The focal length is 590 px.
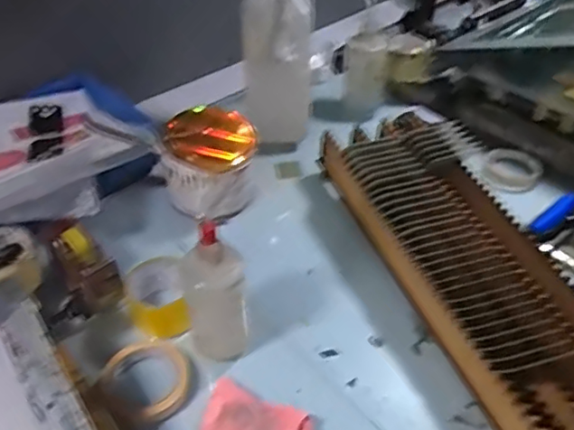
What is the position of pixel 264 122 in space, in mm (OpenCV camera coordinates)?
(-41, -166, 1051)

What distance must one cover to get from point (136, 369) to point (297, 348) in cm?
20.0

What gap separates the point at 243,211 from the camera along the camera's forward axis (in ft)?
3.067

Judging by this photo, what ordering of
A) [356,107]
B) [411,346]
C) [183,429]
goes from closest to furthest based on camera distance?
1. [183,429]
2. [411,346]
3. [356,107]

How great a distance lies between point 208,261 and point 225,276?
0.083ft

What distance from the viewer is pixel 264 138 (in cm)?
106.2

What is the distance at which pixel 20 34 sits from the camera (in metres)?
0.888

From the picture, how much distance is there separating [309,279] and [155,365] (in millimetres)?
241

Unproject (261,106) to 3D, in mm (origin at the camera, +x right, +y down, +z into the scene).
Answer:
(-45, -192, 1035)

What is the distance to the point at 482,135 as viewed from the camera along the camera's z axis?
102.3cm

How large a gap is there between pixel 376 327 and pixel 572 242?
12.93 inches

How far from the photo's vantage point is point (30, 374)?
0.538 metres

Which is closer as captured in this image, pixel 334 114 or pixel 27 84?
pixel 27 84

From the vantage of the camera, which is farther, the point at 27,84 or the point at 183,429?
the point at 27,84

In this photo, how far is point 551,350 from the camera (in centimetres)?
67.7

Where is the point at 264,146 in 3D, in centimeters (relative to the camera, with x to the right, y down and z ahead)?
(-4.0, -12.0, 103.6)

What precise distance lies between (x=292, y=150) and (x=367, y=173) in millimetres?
217

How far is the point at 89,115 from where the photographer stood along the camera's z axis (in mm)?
1054

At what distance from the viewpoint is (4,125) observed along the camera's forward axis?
0.971 metres

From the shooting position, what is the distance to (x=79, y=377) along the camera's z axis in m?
0.643

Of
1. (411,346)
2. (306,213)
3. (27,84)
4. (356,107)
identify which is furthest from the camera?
(356,107)

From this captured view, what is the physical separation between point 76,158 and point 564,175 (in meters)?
0.832

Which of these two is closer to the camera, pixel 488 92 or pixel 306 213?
pixel 306 213
